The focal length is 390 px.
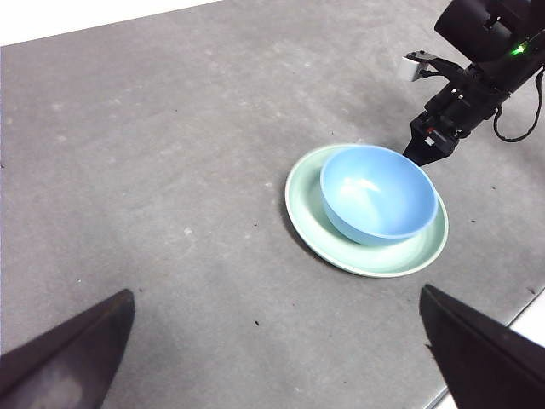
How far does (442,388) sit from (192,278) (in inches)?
10.55

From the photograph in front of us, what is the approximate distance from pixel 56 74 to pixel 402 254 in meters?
0.57

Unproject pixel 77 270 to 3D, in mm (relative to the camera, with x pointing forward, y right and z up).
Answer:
(403, -209, -68)

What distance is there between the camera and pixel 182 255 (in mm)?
427

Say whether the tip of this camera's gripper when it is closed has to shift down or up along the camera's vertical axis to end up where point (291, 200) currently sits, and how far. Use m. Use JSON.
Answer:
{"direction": "up", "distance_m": 0.035}

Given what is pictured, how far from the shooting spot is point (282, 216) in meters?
0.48

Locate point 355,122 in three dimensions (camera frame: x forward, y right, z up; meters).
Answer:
(0.610, 0.121, 0.131)

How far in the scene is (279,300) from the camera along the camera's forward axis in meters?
0.41

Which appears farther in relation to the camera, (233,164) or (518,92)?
(518,92)

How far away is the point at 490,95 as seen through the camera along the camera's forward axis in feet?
1.40

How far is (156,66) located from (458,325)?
65.5cm

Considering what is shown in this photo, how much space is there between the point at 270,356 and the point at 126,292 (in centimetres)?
27.7

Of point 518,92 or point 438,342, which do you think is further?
point 518,92

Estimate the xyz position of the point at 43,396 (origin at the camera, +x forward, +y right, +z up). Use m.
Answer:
(0.082, -0.050, -0.041)

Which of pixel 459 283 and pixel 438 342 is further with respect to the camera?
pixel 459 283

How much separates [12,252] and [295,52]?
553 mm

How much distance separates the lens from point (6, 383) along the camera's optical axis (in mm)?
73

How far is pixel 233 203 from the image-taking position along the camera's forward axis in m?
0.48

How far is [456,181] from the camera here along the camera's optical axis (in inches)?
21.66

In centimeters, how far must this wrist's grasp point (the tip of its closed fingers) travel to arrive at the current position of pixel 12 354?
7.1

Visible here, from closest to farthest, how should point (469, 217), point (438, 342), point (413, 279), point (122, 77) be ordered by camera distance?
point (438, 342) < point (413, 279) < point (469, 217) < point (122, 77)

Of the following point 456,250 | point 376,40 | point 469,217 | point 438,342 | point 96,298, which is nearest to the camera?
point 438,342

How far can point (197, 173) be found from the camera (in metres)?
0.51

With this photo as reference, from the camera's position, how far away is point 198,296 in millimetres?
399

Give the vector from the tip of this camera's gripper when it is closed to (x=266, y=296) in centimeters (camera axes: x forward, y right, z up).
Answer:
(28.4, -1.4, -6.6)

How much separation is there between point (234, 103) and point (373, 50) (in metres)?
0.33

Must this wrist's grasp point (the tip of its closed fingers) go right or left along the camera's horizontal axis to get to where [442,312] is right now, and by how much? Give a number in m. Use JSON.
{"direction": "right", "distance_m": 0.043}
